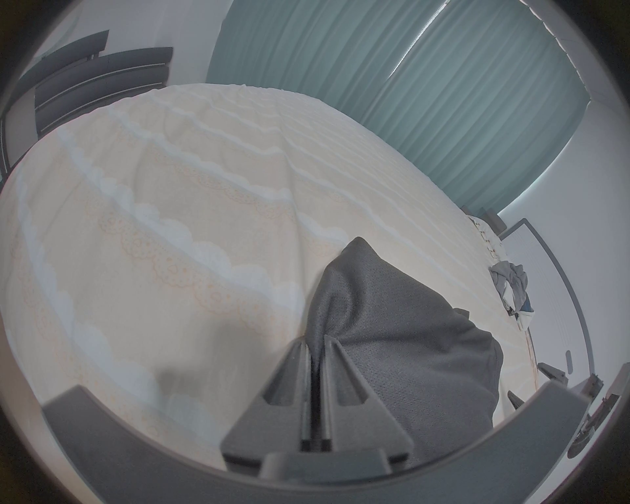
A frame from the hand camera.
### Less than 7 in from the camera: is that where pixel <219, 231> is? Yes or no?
Yes.

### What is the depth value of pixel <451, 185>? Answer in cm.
Its depth is about 128.1 cm.

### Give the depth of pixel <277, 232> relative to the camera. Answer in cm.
Somewhere near 12.2 cm.

